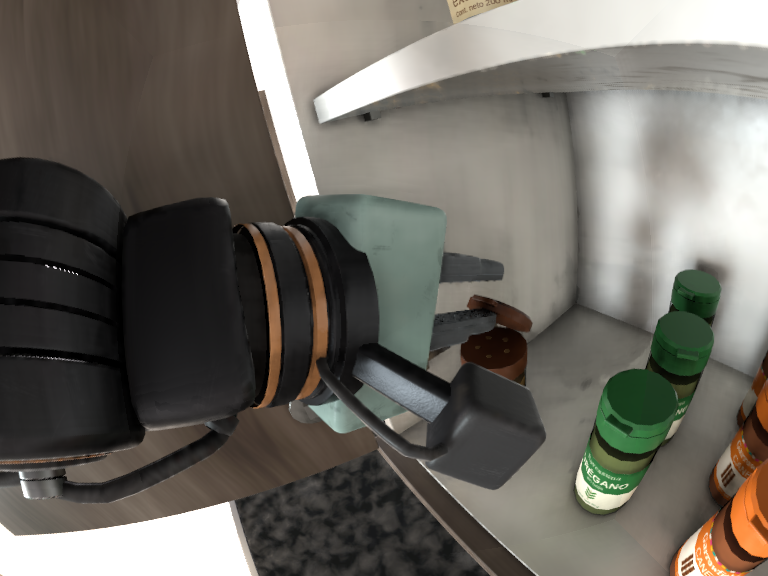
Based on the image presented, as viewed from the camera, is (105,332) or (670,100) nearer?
(105,332)

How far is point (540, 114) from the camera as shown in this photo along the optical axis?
0.901 feet

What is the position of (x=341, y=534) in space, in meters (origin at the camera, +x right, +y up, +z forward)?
(-0.107, -0.620, 0.701)

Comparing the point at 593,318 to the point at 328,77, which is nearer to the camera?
the point at 328,77

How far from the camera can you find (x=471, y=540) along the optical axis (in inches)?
7.54

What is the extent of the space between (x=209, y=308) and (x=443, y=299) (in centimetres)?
21.6

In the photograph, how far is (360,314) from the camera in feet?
0.32

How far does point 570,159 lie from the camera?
1.039ft

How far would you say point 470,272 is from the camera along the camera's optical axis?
0.563ft

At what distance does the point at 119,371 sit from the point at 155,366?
1.1cm

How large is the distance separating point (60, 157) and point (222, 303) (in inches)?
6.79

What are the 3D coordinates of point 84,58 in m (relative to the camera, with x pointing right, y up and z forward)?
(-0.171, 0.131, 0.108)

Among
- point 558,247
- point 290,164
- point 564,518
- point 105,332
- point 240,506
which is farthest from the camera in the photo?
point 290,164

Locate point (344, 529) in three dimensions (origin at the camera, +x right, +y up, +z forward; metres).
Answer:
(-0.100, -0.612, 0.713)

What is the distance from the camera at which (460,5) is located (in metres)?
0.11

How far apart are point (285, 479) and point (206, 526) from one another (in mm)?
2110

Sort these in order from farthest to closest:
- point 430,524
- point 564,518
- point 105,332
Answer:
point 430,524, point 564,518, point 105,332

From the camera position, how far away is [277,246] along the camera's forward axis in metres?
0.09

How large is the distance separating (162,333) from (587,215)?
15.83 inches

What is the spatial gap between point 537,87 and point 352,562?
3.004ft

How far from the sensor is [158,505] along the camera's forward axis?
22.7 centimetres

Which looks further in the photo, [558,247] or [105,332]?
[558,247]

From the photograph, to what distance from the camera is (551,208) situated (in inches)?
12.53
